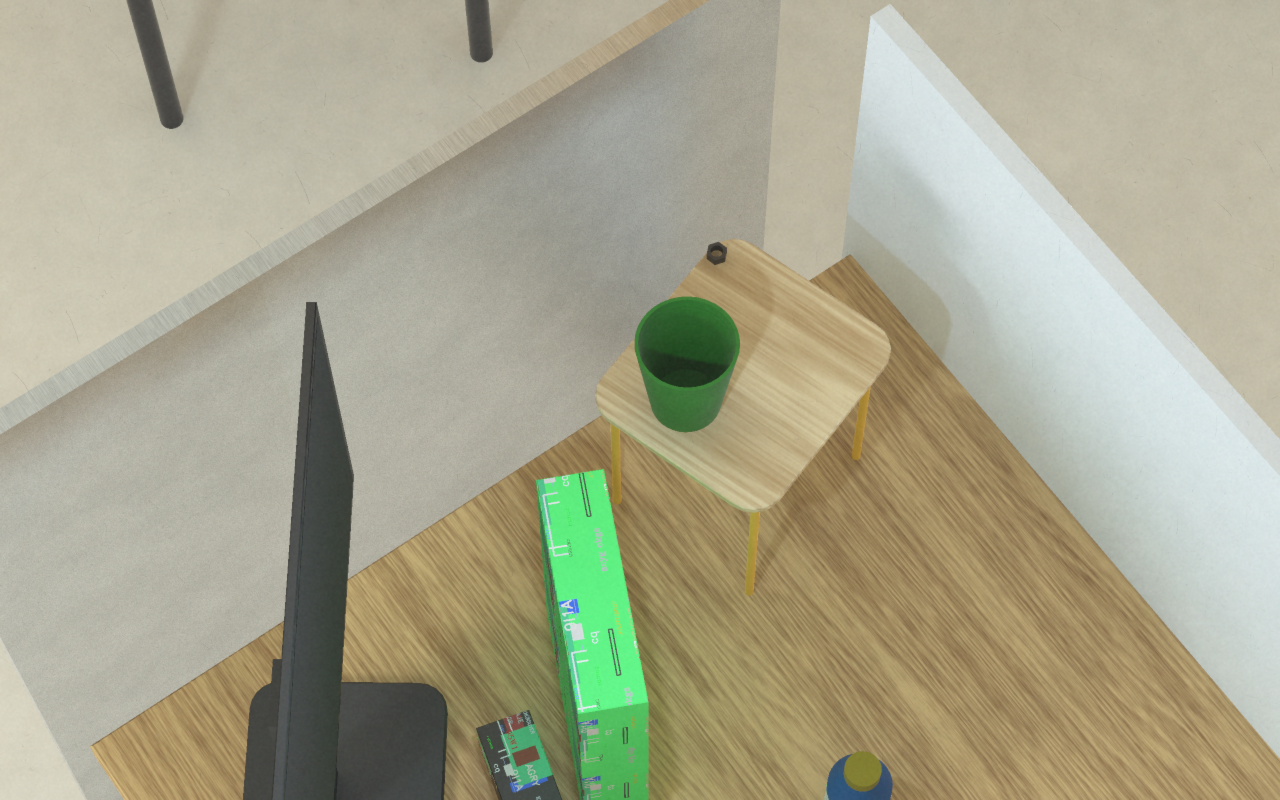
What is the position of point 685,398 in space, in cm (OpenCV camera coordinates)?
(3.6, -0.1, 239.7)

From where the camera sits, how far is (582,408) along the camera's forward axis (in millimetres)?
3095

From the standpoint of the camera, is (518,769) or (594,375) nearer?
(518,769)

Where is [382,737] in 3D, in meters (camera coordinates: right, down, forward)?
(-0.220, 0.288, 2.583)

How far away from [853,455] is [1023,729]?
0.29 metres

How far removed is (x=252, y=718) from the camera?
2.59 metres

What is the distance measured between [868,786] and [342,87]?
1.48 metres

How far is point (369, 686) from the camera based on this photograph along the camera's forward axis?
2603mm

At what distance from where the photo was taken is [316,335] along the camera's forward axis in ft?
7.51

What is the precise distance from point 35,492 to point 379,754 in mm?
365

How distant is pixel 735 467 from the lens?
246.5 cm

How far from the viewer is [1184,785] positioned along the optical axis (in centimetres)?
257.3

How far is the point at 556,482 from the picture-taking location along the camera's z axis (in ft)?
7.83

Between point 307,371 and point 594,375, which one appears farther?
point 594,375

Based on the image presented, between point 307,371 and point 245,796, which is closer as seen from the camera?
point 307,371

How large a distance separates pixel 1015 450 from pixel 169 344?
2.518ft

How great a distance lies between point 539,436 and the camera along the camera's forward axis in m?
3.08
